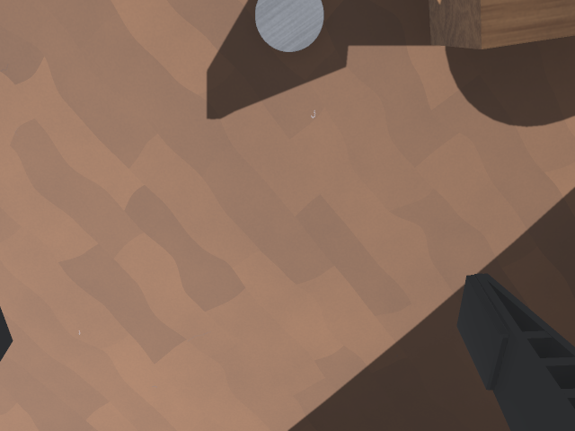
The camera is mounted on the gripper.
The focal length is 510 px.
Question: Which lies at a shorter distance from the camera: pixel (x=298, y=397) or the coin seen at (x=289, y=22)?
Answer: The coin seen at (x=289, y=22)

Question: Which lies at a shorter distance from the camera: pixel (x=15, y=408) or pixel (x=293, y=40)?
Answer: Pixel (x=293, y=40)

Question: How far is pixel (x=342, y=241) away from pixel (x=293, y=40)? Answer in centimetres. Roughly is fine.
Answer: About 8 centimetres

